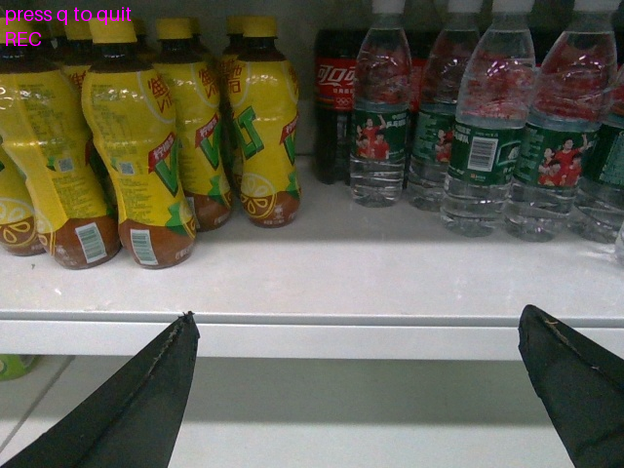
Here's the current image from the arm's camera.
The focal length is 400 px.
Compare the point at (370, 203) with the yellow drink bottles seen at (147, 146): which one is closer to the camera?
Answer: The yellow drink bottles seen at (147, 146) sits closer.
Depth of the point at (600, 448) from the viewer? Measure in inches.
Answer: About 3.0 inches from the camera.
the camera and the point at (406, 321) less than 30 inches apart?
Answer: yes
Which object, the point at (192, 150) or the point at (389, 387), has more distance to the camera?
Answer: The point at (389, 387) lies farther out.
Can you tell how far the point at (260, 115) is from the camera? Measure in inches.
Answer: I'd say 14.3 inches.
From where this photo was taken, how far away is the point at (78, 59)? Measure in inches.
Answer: I'd estimate 12.9 inches.
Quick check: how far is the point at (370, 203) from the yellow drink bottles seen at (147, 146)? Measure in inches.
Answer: I'd say 10.4 inches.
